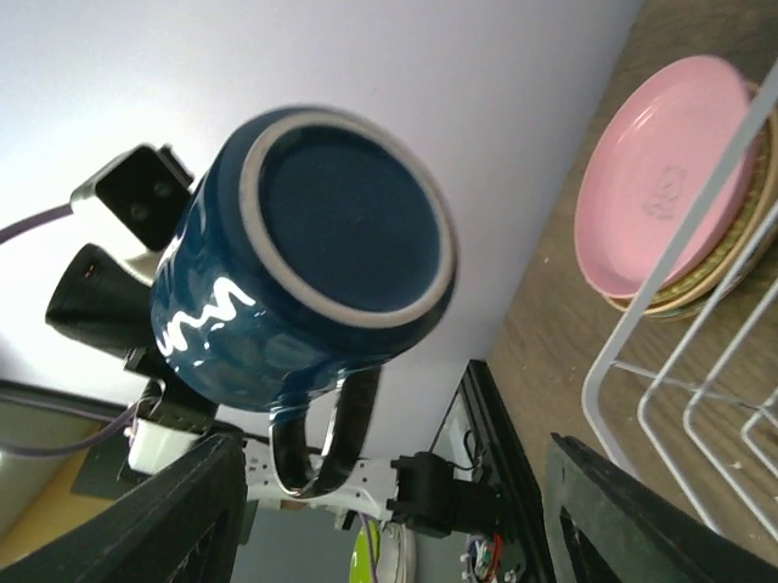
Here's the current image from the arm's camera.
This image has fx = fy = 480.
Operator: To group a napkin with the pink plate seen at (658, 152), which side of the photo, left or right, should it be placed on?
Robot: Right
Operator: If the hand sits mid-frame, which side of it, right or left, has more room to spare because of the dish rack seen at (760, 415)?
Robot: Left
